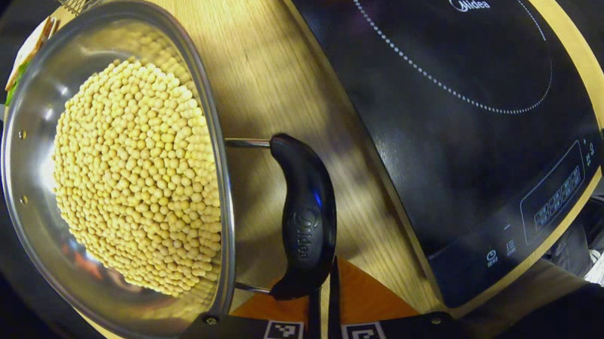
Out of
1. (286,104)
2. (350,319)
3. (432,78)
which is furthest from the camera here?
(286,104)

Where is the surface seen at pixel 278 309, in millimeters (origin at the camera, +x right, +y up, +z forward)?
(-11, -64, 82)

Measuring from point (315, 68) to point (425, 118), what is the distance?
0.08 meters

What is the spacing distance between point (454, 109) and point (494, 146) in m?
0.03

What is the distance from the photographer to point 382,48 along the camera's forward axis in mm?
100

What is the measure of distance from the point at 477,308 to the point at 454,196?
0.489 feet

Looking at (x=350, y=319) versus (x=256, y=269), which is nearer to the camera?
(x=350, y=319)

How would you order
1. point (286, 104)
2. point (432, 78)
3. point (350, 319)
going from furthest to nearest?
point (286, 104) > point (432, 78) > point (350, 319)

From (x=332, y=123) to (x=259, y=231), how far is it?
89mm

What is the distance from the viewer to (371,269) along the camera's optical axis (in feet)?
0.48

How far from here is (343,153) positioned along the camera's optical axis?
0.465 feet

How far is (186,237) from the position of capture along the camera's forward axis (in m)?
0.14

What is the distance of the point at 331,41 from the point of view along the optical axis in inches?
3.99

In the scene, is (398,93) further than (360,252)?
No

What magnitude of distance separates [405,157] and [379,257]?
0.275ft

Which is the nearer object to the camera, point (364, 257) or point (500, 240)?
point (500, 240)

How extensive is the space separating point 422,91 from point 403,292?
0.15 metres

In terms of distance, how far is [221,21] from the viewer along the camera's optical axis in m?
0.14

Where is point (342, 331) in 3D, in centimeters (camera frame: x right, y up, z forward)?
(1.1, -6.2, 6.2)

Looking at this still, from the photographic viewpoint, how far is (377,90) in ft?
0.33

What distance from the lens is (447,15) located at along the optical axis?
95 mm

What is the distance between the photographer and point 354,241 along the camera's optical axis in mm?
144

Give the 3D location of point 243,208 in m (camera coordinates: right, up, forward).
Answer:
(-0.037, -0.028, 0.148)
